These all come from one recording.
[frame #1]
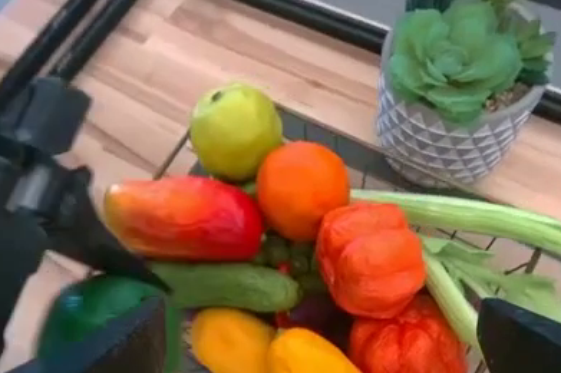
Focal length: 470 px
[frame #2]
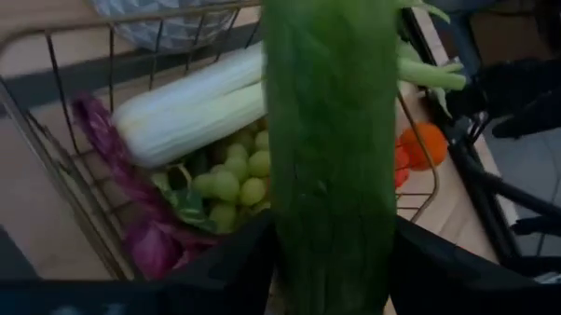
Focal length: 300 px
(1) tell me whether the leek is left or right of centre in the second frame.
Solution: left
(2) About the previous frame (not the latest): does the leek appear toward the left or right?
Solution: right
